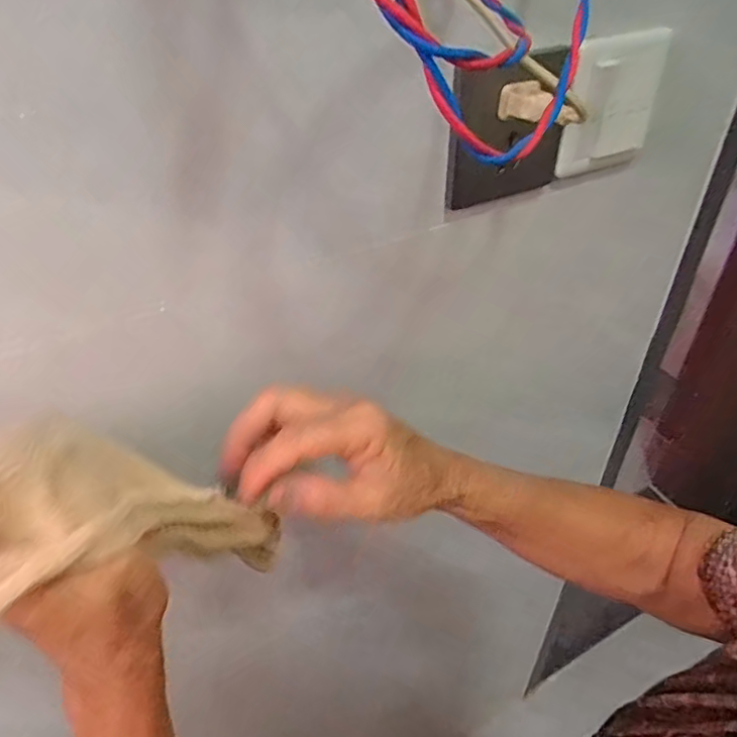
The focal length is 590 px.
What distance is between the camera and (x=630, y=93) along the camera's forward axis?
0.39 meters

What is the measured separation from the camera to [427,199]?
0.37 m

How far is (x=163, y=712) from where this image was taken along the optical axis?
25.9cm

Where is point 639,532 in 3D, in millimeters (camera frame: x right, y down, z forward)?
(173, 105, 374)

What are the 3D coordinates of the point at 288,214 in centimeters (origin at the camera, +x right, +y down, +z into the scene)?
(-4.6, -8.8, 33.7)

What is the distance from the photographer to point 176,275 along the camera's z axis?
32.0 cm

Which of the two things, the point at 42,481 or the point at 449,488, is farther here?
the point at 449,488

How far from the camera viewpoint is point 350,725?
3.924 feet

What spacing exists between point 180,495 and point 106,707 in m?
0.09

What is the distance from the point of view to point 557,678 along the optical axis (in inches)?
48.37

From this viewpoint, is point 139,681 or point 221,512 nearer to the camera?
point 139,681

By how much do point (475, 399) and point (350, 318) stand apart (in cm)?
18.8

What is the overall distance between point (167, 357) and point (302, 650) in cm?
106.7

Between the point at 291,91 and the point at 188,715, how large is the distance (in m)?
1.23

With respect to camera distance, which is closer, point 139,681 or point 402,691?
point 139,681

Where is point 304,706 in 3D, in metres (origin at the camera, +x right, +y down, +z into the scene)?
(-0.131, 0.690, 1.200)

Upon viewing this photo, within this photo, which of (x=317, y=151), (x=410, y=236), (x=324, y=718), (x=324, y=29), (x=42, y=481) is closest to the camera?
(x=42, y=481)

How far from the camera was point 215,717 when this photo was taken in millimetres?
1161

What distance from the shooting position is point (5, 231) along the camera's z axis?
0.904 ft

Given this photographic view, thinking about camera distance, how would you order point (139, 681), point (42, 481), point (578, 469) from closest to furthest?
point (42, 481) → point (139, 681) → point (578, 469)

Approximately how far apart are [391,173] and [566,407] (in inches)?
14.21

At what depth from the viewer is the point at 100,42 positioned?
0.851 feet

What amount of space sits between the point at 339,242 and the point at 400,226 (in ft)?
0.14
